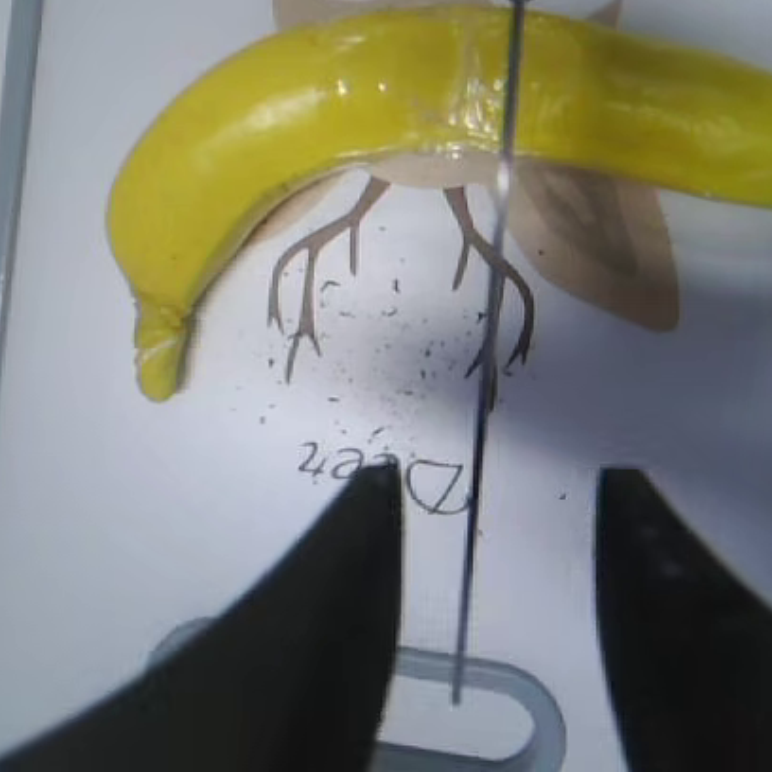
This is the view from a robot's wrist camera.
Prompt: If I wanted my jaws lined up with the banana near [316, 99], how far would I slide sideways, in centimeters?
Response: Approximately 3.9cm left.

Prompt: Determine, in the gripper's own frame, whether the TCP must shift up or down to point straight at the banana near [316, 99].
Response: It's up in the gripper's frame.

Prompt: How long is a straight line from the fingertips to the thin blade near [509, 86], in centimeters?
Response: 10.9cm.

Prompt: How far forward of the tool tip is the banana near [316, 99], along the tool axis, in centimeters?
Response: 10.2cm ahead.

